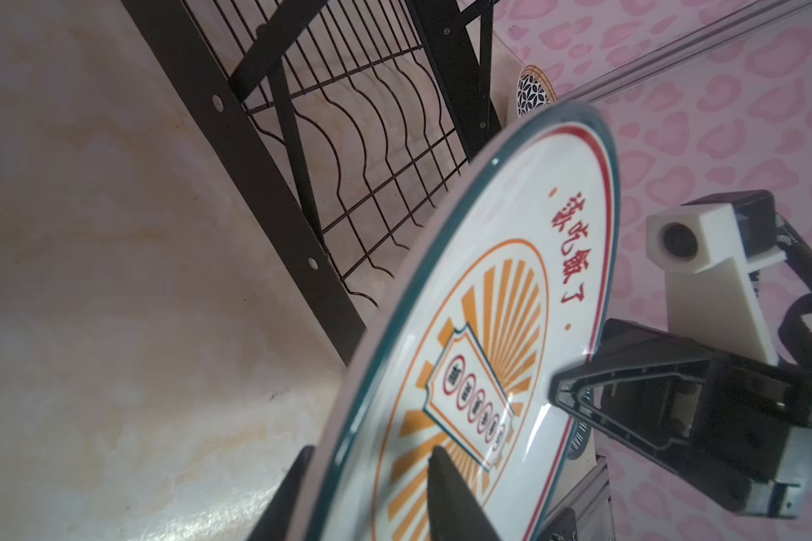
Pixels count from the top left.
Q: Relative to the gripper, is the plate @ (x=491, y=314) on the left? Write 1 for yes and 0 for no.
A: 0
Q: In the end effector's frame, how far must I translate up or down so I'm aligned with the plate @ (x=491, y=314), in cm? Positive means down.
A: -2.3
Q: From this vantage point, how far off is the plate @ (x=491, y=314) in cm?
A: 11.7
